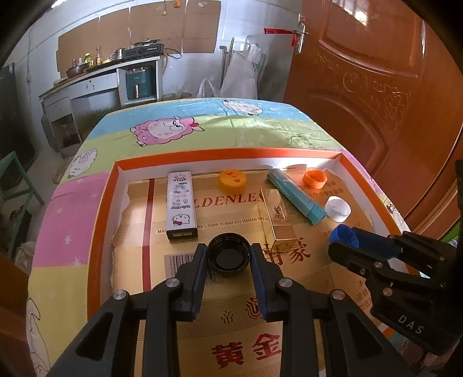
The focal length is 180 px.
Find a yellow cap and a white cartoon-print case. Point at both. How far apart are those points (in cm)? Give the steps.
Yellow cap: at (232, 181), depth: about 17.9 cm
White cartoon-print case: at (181, 204), depth: about 14.9 cm
Gap in the image plane: about 5.0 cm
Depth gap = 17.9 - 14.9 = 3.0 cm
Distance = sqrt(gap in the image plane^2 + depth gap^2) = sqrt(5.0^2 + 3.0^2) = 5.8 cm
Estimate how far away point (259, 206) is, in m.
0.173
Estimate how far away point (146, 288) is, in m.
0.107
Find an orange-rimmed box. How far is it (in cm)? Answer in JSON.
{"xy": [101, 208], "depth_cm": 11.9}
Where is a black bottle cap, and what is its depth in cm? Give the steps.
Pixel: (229, 259)
Opposite edges: (229, 232), (229, 276)
Apparent size = 276 - 232 = 44 px
Actual size: about 3.1 cm
Distance from the camera = focal length * actual size / apparent size = 180 * 3.1 / 44 = 12.7 cm
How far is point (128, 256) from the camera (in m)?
0.121
